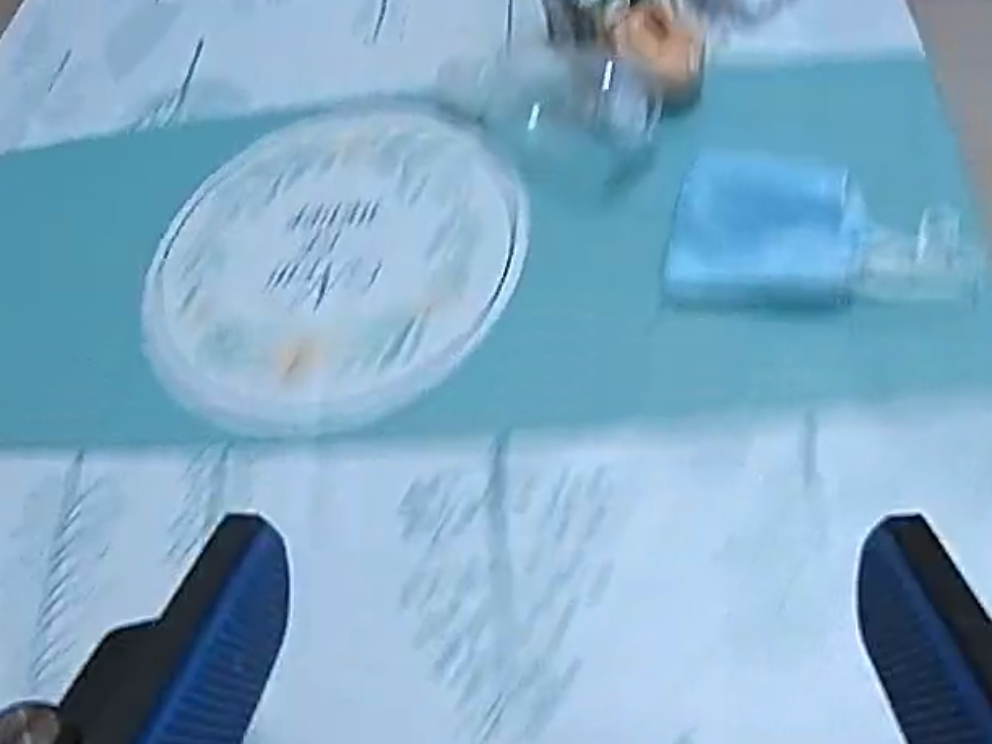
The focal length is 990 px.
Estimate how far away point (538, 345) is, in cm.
43.8
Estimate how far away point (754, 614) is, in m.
0.348
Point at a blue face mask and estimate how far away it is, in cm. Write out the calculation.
Position in the image: (762, 228)
Edges: (822, 163), (822, 304)
Span in the image = 304 - 163 = 141 px
Real span ≈ 6.2 cm
Distance from the camera = focal length · real span / span in the image = 990 · 6.2 / 141 = 43.5 cm
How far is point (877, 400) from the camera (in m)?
0.397
